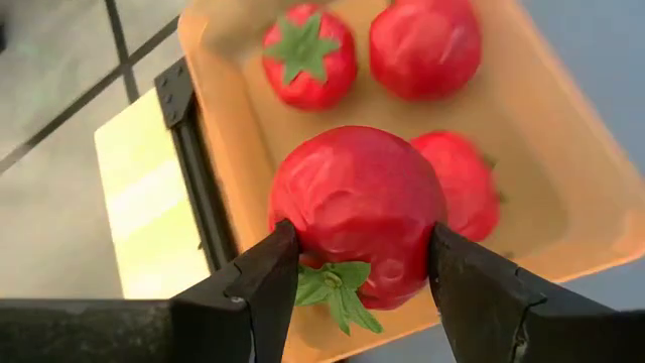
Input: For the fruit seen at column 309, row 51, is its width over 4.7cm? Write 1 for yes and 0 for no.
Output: 1
